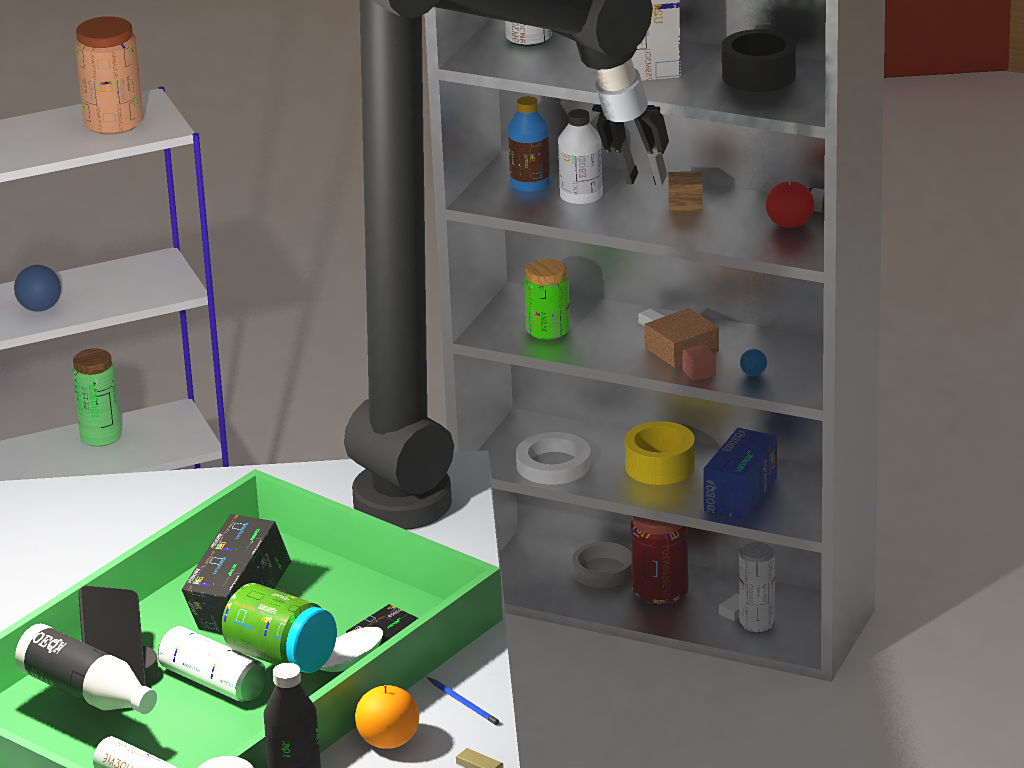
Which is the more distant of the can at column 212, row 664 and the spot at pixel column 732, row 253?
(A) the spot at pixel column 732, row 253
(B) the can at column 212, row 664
(A)
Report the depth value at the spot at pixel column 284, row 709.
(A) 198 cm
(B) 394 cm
(B)
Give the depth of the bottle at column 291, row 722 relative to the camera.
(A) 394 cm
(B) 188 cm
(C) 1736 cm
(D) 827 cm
(A)
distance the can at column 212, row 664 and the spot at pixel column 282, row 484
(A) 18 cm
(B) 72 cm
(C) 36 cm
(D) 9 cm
(C)
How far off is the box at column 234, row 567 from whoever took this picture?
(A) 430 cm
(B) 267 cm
(A)
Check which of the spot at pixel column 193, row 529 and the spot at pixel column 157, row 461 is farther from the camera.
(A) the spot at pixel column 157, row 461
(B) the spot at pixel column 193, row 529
(A)
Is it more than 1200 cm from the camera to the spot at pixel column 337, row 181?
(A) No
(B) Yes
(A)
